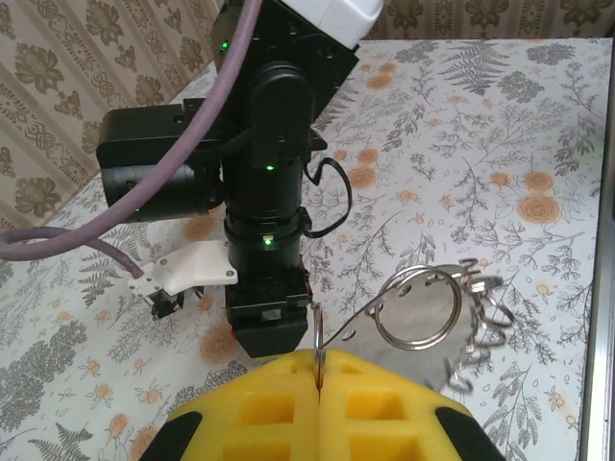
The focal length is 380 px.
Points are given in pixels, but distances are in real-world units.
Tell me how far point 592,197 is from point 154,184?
1.393 feet

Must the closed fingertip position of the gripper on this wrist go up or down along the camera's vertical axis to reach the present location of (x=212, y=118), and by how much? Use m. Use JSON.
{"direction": "up", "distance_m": 0.081}

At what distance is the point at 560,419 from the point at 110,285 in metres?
0.484

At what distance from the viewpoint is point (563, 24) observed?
600mm

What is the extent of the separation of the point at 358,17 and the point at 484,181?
1.021ft

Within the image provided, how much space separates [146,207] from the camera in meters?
0.226

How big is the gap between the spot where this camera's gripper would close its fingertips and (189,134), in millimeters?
106

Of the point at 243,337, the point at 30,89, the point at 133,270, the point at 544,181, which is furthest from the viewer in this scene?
the point at 30,89

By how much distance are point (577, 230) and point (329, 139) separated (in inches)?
12.71

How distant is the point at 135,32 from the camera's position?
2.242 ft

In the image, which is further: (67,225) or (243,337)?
(67,225)

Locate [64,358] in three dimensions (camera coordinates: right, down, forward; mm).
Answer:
(-275, 143, 414)

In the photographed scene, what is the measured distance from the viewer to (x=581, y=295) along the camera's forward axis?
32.7 centimetres

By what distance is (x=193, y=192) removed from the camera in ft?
0.754

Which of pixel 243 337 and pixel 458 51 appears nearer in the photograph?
pixel 243 337

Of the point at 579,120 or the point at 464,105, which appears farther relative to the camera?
the point at 464,105

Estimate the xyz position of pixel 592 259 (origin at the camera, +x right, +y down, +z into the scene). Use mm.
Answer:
(261, 27, 344)

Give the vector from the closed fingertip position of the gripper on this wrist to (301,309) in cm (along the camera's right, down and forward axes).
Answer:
(-0.9, 2.8, 20.3)

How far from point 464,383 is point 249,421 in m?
0.285

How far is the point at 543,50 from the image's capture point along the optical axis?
555mm

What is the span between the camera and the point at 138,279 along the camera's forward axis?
0.268 m

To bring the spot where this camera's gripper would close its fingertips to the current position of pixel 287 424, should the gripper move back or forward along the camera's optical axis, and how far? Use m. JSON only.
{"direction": "back", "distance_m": 0.033}

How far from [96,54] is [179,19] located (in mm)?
205

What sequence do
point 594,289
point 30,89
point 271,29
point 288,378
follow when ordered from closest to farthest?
point 288,378, point 271,29, point 594,289, point 30,89

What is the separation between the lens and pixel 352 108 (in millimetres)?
579

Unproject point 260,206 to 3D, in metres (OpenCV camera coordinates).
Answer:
(-0.033, -0.017, 0.249)

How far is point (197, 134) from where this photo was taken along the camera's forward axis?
0.497ft
